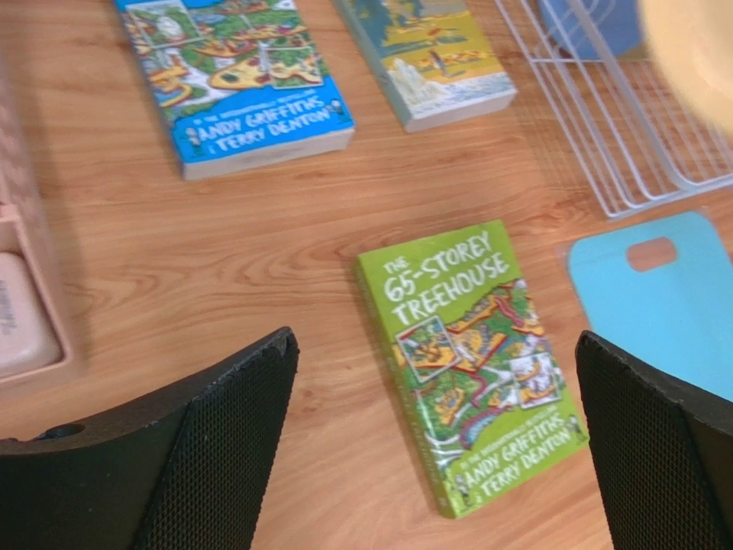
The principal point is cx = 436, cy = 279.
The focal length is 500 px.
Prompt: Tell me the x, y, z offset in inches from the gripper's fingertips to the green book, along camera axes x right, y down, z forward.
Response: 1.7, 3.2, 8.6

